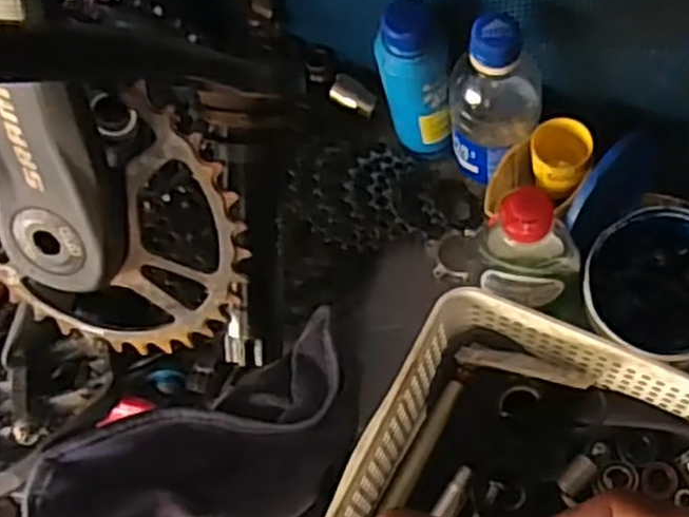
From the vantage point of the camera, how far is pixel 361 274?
1.990ft

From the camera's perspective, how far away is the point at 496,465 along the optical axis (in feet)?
1.685

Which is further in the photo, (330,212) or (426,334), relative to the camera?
(330,212)

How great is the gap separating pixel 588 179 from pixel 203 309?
27.3cm

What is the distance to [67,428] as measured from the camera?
46.6 cm

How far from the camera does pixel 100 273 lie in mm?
337

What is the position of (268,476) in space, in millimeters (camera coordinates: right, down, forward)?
(-45, 136, 506)

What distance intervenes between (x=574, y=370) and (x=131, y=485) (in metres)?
0.279

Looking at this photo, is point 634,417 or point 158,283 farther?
point 634,417

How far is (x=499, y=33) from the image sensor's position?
1.538 ft

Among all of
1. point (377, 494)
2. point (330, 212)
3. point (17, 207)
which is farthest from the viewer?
point (330, 212)

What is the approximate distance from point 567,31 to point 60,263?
33.4cm

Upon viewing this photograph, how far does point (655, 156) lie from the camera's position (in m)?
0.560

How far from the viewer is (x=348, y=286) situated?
60.2cm

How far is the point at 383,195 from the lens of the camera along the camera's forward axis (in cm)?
59.9

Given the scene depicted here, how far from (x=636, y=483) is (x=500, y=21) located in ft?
1.020

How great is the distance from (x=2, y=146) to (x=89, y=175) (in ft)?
0.100

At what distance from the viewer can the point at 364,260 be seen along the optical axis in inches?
23.92

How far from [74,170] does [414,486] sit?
308mm

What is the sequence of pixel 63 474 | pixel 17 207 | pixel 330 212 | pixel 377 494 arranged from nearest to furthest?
pixel 17 207, pixel 63 474, pixel 377 494, pixel 330 212

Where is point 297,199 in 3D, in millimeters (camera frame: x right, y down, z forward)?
(-31, -42, 600)

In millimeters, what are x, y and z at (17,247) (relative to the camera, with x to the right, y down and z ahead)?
(-124, -3, 343)

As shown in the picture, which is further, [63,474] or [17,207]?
[63,474]
